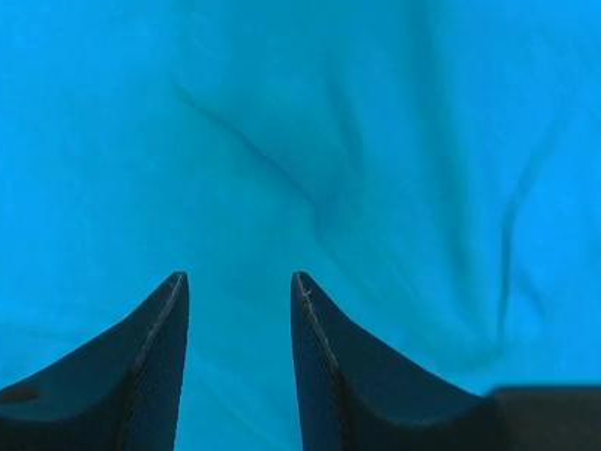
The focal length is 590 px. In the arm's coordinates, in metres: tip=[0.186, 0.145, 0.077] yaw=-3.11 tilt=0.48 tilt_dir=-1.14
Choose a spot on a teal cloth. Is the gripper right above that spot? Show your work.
Teal cloth: pixel (414, 75)
Spot straight below the gripper: (276, 191)
Offset right in the picture ≈ 0.041 m
Offset up in the picture ≈ 0.042 m
Picture right, in the arm's axes = (cos(yaw), sin(yaw)) = (cos(-3.11), sin(-3.11)) = (-1.000, -0.032)
Picture up, in the arm's axes = (-sin(yaw), cos(yaw)) = (0.032, -1.000)
Move = offset right * picture right + offset up * picture up = 0.041 * (-1.000, -0.032) + 0.042 * (0.032, -1.000) = (-0.040, -0.043) m
Goal = tip + move = (0.186, 0.145) + (-0.040, -0.043) = (0.146, 0.102) m
Distance to move = sqrt((-0.040)^2 + (-0.043)^2) = 0.059 m
Lined up (within 0.02 m)? 0.059 >= 0.02, so no
